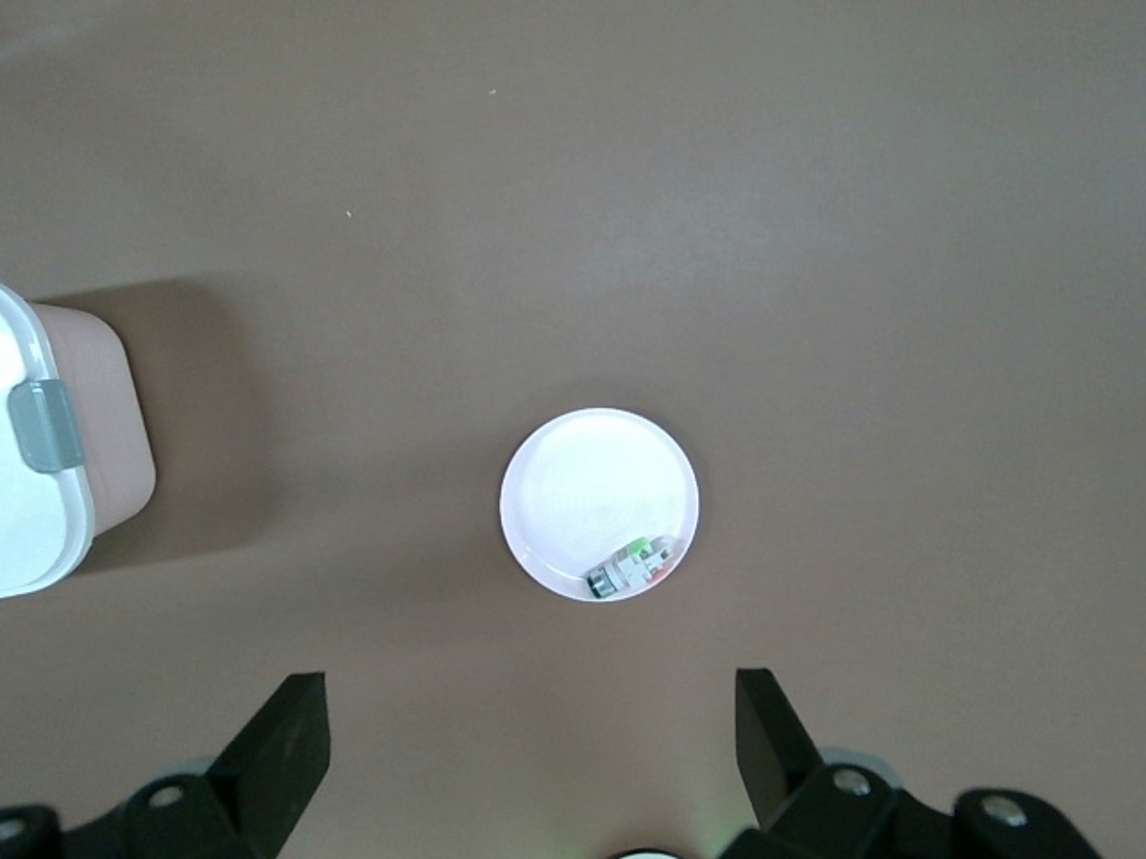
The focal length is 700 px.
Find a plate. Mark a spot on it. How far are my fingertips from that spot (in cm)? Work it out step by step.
Where the fingertips would meet: pixel (531, 684), depth ≈ 16.4 cm
Plate: pixel (598, 482), depth ≈ 65.6 cm
Ahead = object depth - fingertip depth = 65.6 - 16.4 = 49.2 cm
Right of the fingertips ≈ 3.2 cm
Down from the fingertips ≈ -1.3 cm
Total distance = sqrt(ahead^2 + right^2 + down^2) = sqrt(49.2^2 + 3.2^2 + (-1.3)^2) = 49.3 cm
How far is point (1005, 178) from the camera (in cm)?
62.0
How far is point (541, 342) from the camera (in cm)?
64.0
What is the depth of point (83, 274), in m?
0.628
